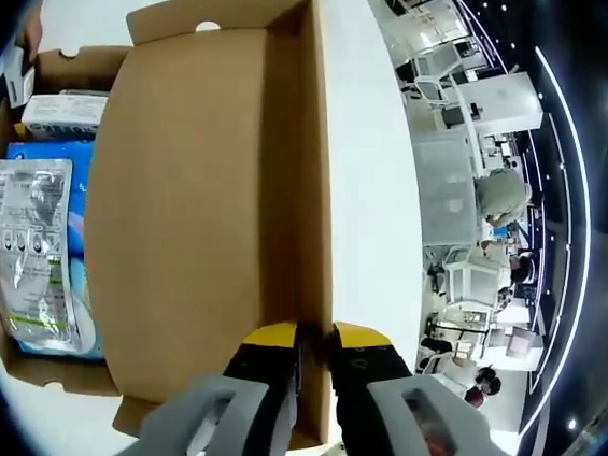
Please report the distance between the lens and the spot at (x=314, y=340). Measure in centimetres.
approx. 11.2 centimetres
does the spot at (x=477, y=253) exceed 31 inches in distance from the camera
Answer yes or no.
yes
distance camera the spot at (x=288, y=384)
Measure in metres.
approx. 0.062 metres
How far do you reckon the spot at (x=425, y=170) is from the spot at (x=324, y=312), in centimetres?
approx. 89.5 centimetres
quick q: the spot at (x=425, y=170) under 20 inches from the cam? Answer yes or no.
no
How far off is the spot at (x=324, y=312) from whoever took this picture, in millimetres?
approx. 106 millimetres
